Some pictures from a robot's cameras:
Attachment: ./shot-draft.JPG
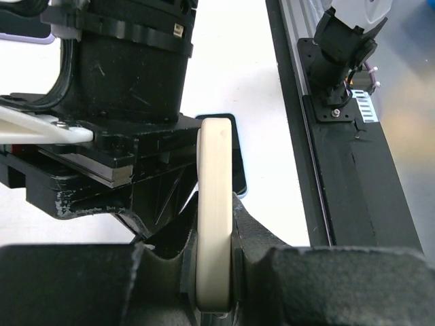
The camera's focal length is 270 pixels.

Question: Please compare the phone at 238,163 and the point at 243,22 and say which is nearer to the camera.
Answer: the phone at 238,163

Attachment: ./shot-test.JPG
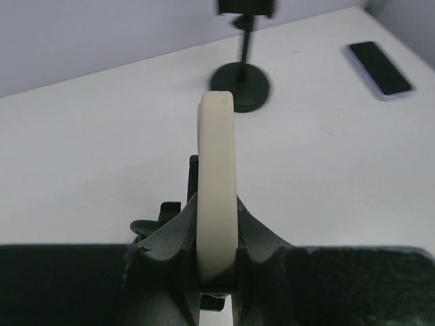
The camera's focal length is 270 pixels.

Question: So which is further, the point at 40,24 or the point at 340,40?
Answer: the point at 340,40

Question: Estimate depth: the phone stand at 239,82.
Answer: about 44.0 centimeters

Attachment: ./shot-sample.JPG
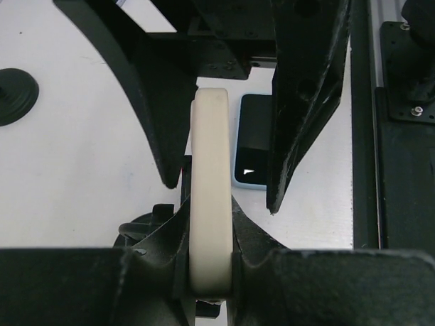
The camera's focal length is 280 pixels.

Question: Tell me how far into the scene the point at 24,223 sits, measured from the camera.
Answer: about 37.2 centimeters

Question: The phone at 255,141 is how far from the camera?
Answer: about 39.3 centimeters

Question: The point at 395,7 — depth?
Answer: about 50.4 centimeters

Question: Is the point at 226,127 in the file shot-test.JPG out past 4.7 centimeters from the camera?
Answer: yes

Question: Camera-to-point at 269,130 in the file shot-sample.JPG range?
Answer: about 39.9 centimeters

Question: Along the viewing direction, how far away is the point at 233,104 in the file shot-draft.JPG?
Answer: about 47.5 centimeters

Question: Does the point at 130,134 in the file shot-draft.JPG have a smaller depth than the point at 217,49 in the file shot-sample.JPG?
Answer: yes

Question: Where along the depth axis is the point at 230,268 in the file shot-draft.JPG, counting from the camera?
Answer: about 8.9 centimeters

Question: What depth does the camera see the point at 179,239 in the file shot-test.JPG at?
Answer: about 8.3 centimeters

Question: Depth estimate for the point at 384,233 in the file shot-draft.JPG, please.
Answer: about 39.7 centimeters

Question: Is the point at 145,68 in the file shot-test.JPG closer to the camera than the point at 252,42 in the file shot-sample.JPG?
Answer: no

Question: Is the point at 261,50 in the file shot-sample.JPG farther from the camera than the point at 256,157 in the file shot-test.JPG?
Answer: no

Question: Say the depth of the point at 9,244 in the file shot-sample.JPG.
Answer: about 36.0 centimeters

